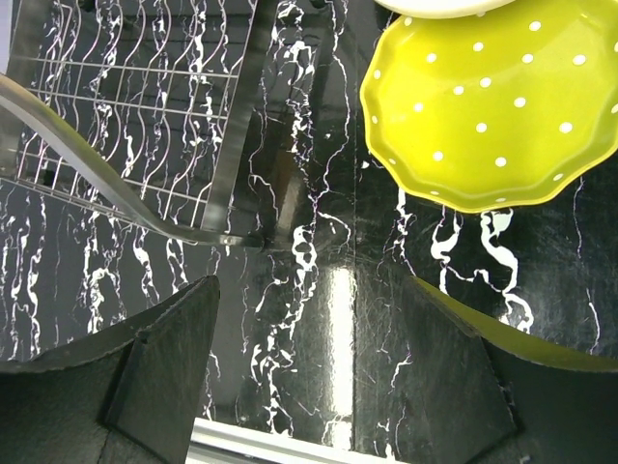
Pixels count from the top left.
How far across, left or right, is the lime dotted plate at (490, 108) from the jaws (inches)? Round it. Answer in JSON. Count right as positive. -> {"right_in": 6}
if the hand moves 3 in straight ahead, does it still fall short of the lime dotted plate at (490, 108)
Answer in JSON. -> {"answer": true}
